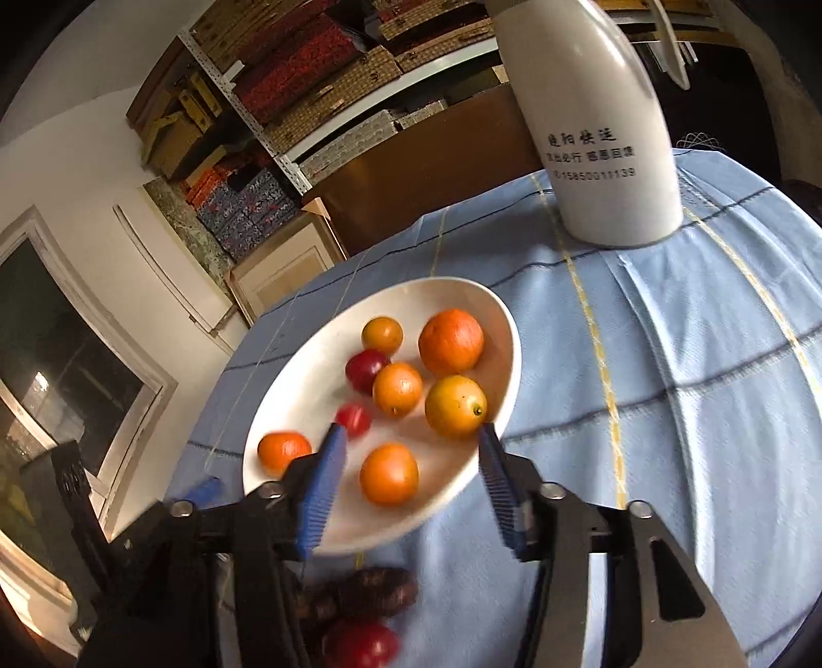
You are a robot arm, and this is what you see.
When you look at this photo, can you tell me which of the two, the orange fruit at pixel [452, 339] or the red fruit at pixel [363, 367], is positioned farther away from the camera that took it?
The red fruit

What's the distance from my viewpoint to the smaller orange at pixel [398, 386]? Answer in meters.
0.21 meters

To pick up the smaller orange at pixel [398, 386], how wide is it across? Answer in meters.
0.04 meters

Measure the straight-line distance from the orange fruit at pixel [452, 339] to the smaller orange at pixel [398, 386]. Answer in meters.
0.05 meters

